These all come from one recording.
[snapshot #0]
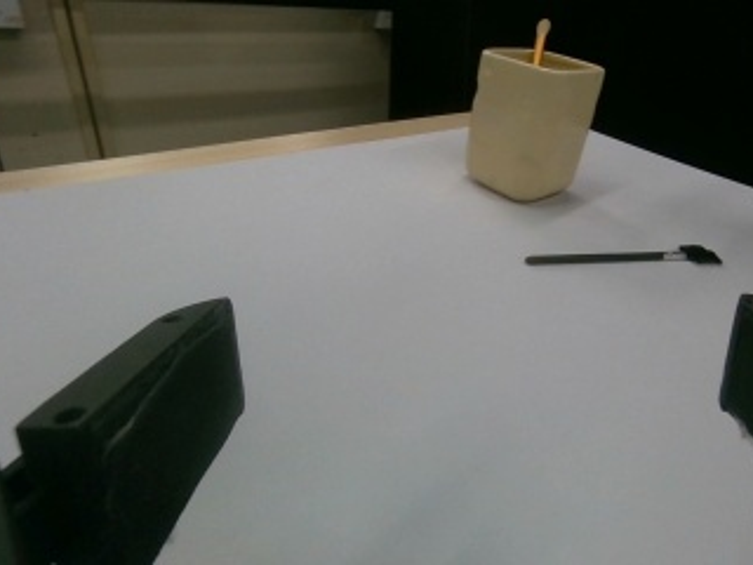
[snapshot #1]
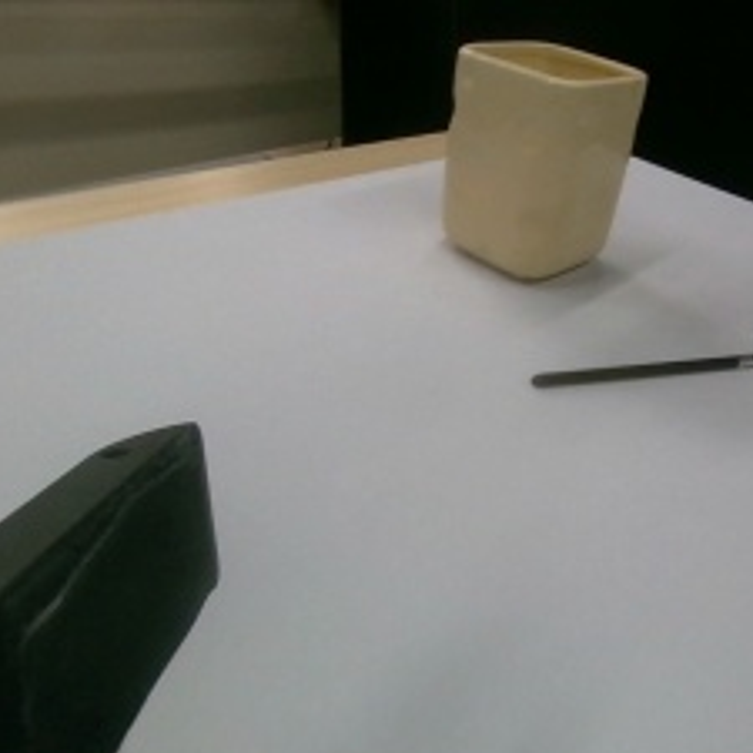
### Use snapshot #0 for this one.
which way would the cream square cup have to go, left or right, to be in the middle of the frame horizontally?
Left

